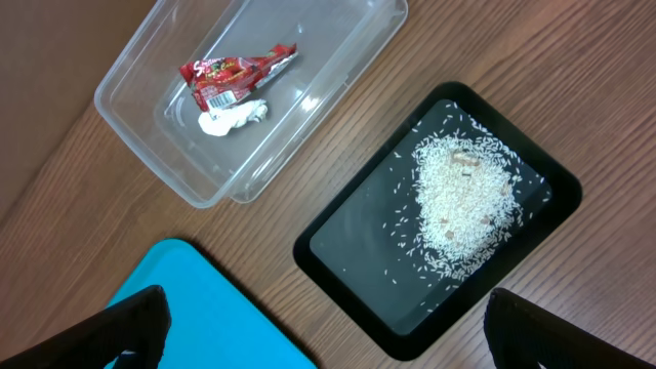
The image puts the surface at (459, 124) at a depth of 15.1 inches.
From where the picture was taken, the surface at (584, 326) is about 14.4 inches away.
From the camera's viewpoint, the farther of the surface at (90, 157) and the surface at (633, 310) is the surface at (90, 157).
